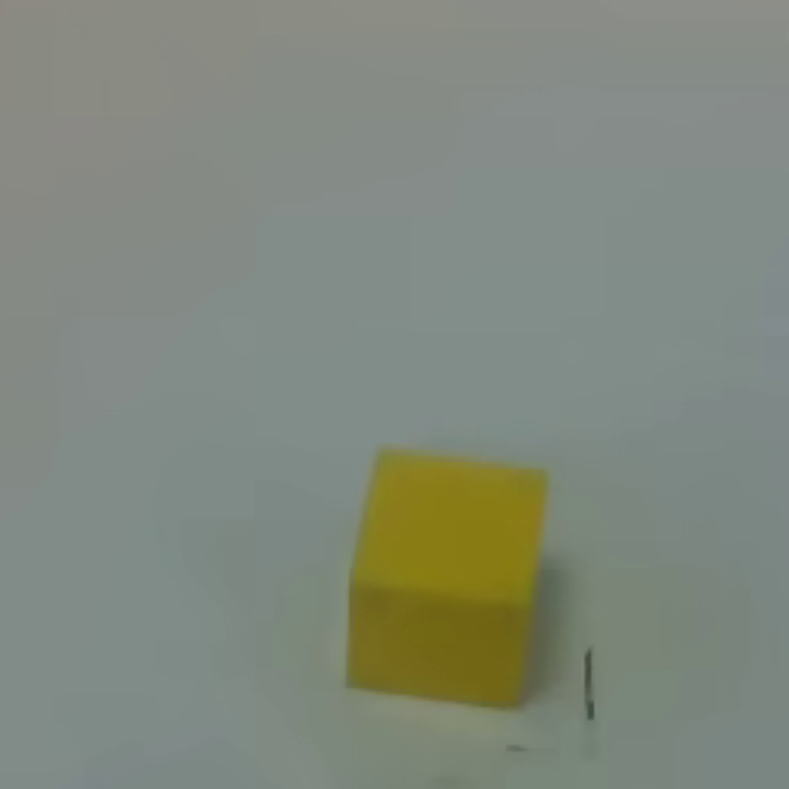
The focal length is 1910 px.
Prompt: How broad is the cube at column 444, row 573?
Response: I'd put it at 4.1 centimetres.

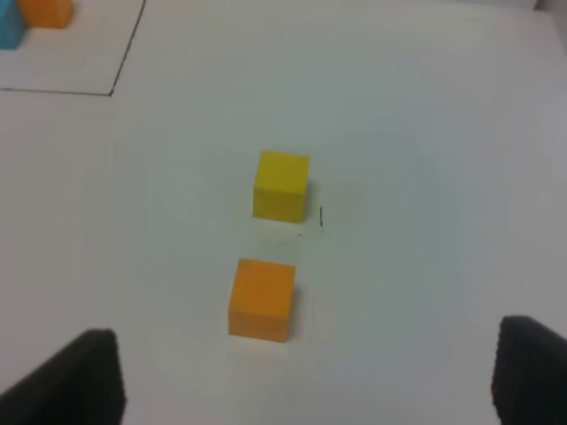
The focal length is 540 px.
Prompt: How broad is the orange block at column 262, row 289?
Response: I'd put it at 4.1 centimetres.

